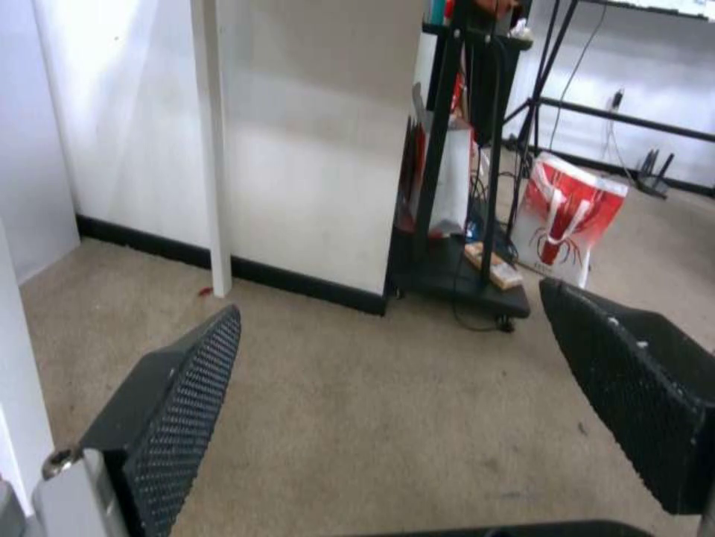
At what distance from the camera does the red-white bag at (570, 221) appear in meters? Number only.
Answer: 1.195
At what distance from the camera does the point at (266, 337) appear in meters? Number only.
Answer: 0.862
At what distance from the camera does the point at (248, 453) appear in meters? Number only.
Answer: 0.646
